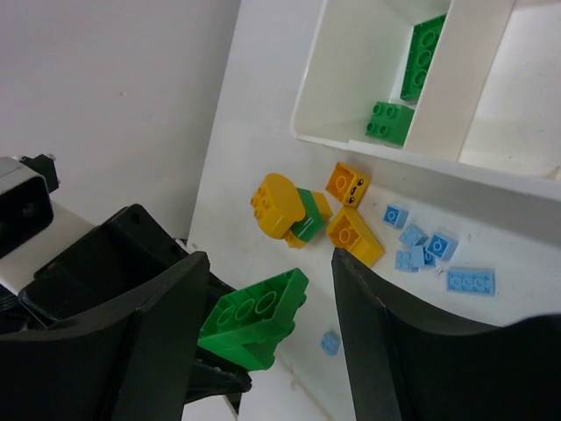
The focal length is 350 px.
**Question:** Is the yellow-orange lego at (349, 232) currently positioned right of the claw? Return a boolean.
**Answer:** True

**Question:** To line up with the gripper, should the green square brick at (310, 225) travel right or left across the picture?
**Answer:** Left.

